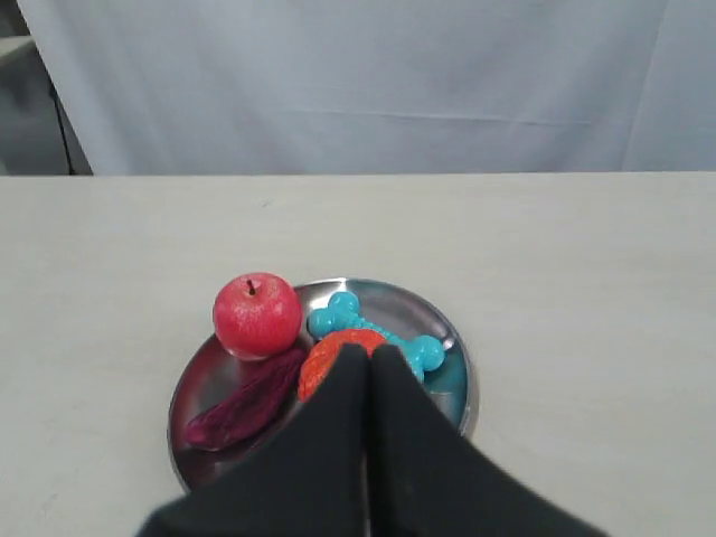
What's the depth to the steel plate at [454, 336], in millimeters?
The camera is 492 mm from the steel plate at [454, 336].
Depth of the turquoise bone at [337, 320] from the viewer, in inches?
20.5 in from the camera.
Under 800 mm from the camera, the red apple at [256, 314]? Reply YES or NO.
YES
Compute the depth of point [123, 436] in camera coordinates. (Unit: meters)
Approximately 0.490 m.
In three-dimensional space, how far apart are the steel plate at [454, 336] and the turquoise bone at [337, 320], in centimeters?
~11.0 cm
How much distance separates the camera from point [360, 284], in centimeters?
It's 56.7 cm away.
